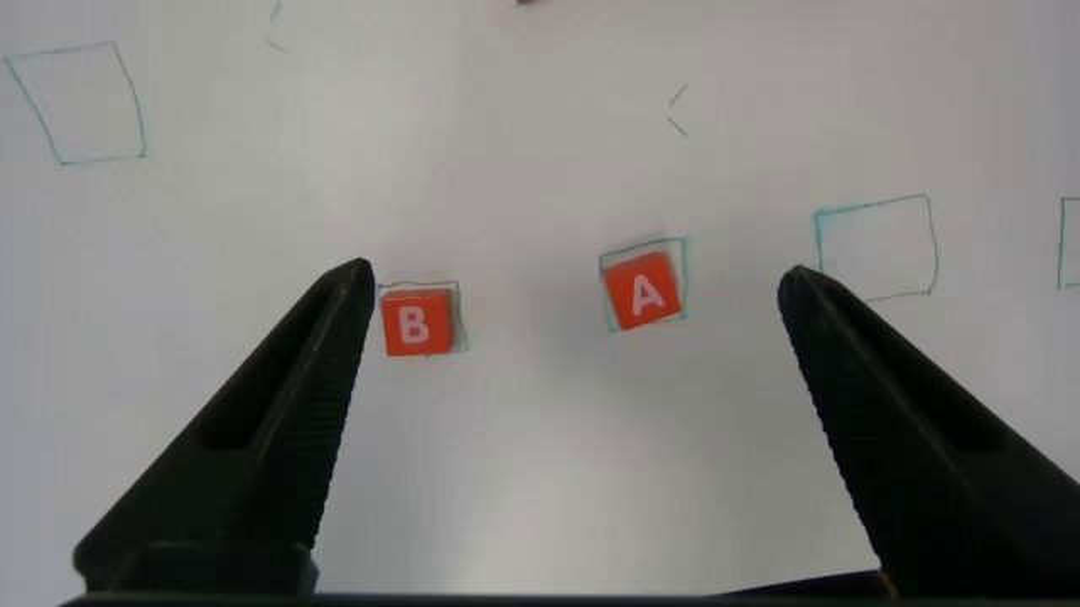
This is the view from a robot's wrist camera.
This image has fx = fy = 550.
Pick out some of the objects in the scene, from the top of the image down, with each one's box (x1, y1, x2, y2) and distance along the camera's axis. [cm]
red letter block: [604, 251, 682, 330]; 25.4 cm
red letter block: [381, 288, 452, 356]; 25.7 cm

